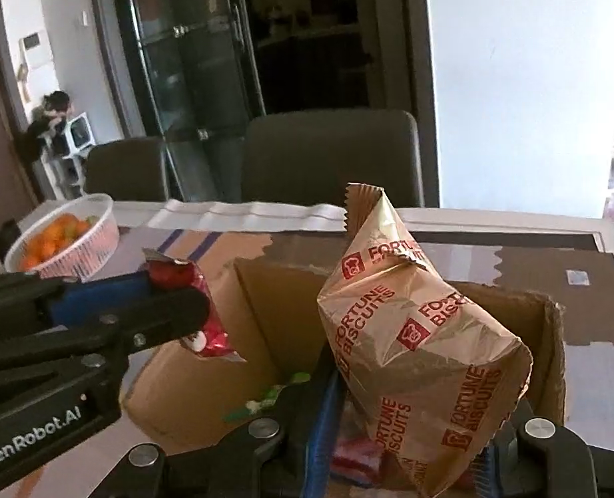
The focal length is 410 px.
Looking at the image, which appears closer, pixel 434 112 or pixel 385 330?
pixel 385 330

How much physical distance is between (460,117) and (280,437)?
1292mm

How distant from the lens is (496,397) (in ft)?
0.222

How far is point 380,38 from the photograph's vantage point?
1.349 m

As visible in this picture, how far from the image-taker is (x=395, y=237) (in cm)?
10.4

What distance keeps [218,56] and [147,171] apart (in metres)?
0.936

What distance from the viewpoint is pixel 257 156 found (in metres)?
0.810

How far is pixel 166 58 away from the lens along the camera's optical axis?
1.705 meters

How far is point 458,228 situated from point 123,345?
0.499 m

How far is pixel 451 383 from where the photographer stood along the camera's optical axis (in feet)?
0.240

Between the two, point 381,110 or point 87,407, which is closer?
point 87,407

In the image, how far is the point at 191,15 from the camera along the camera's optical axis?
4.988 ft

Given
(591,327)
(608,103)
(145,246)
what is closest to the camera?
(591,327)

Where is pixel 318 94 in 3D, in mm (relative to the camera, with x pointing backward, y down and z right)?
(-2191, -864, 40)

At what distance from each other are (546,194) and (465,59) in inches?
21.18

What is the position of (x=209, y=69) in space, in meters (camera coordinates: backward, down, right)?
(-1.647, -0.768, -0.459)

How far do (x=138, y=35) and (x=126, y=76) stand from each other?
21.6 centimetres

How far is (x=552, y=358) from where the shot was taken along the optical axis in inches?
7.34

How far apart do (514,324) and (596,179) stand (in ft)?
4.008

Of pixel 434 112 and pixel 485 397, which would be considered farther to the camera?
pixel 434 112

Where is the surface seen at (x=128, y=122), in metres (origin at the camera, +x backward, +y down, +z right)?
(-1.891, -0.619, -0.937)

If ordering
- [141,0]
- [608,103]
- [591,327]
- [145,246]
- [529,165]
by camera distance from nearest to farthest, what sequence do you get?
[591,327] → [145,246] → [608,103] → [529,165] → [141,0]

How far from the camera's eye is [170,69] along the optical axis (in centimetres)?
173.8
